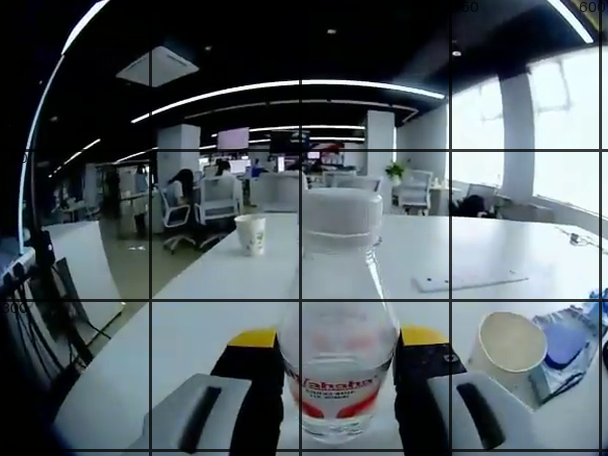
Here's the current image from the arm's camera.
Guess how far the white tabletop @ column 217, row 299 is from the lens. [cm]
I'd say 31.7 cm.

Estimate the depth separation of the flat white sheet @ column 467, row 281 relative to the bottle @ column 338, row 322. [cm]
Estimated 23.9 cm.

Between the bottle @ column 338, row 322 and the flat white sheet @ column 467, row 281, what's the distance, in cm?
That's roughly 37.9 cm.

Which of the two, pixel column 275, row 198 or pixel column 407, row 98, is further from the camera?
Pixel column 407, row 98 is further.

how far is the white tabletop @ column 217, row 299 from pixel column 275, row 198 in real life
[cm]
approx 203.5 cm

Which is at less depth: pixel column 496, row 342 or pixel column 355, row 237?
That would be pixel column 355, row 237.

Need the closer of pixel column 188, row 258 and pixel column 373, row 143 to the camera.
Should be pixel column 188, row 258.

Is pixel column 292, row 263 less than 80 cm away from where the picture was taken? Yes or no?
yes

